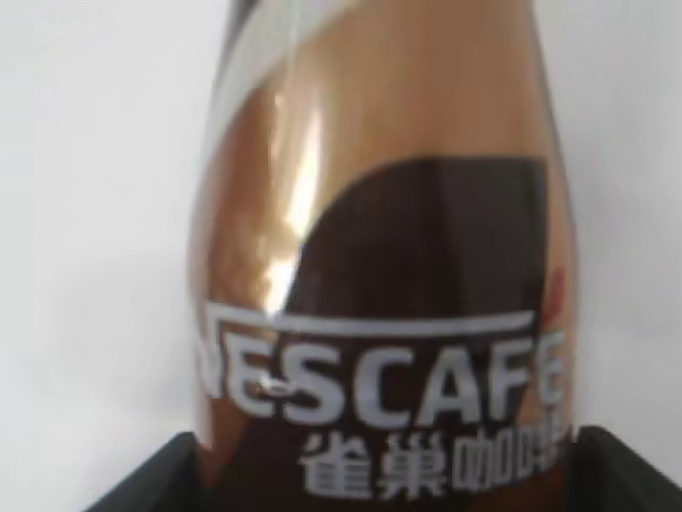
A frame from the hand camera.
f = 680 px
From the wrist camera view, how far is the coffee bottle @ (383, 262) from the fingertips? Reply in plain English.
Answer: Straight-line range from the fingertips to the coffee bottle @ (383, 262): 5.2 cm.
